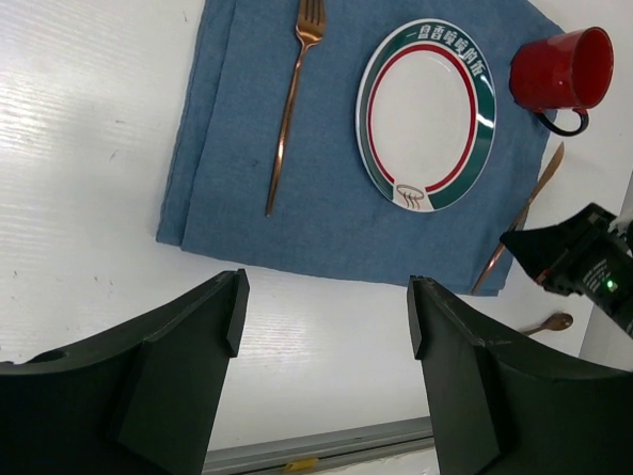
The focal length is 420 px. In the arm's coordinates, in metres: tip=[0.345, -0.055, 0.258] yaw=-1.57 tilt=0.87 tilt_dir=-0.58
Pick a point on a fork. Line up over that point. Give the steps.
Fork: at (310, 29)
Spot straight below the gripper: (180, 209)
Error right in the image ≈ 0.116 m
Error up in the image ≈ 0.155 m
Image right, in the arm's axes = (cos(yaw), sin(yaw)) = (cos(-1.57), sin(-1.57)) = (0.001, -1.000)
Image up, in the arm's axes = (-sin(yaw), cos(yaw)) = (1.000, 0.001)
Move = error right · image right + error up · image up = 0.116 · (0.001, -1.000) + 0.155 · (1.000, 0.001) = (0.155, -0.116) m
Goal = tip + move = (0.345, -0.055) + (0.155, -0.116) = (0.500, -0.171) m
Length of the move = √(0.155² + (-0.116)²) = 0.194 m
Lined up before moving (within 0.02 m)? 0.194 ≥ 0.02, so no
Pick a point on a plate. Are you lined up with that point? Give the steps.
Plate: at (425, 105)
Spot straight below the gripper: (180, 209)
Error right in the image ≈ 0.263 m
Error up in the image ≈ 0.101 m
Image right, in the arm's axes = (cos(yaw), sin(yaw)) = (cos(-1.57), sin(-1.57)) = (0.001, -1.000)
Image up, in the arm's axes = (-sin(yaw), cos(yaw)) = (1.000, 0.001)
Move = error right · image right + error up · image up = 0.263 · (0.001, -1.000) + 0.101 · (1.000, 0.001) = (0.101, -0.263) m
Goal = tip + move = (0.345, -0.055) + (0.101, -0.263) = (0.446, -0.318) m
Length of the move = √(0.101² + (-0.263)²) = 0.282 m
Lined up (within 0.02 m)? 0.282 ≥ 0.02, so no
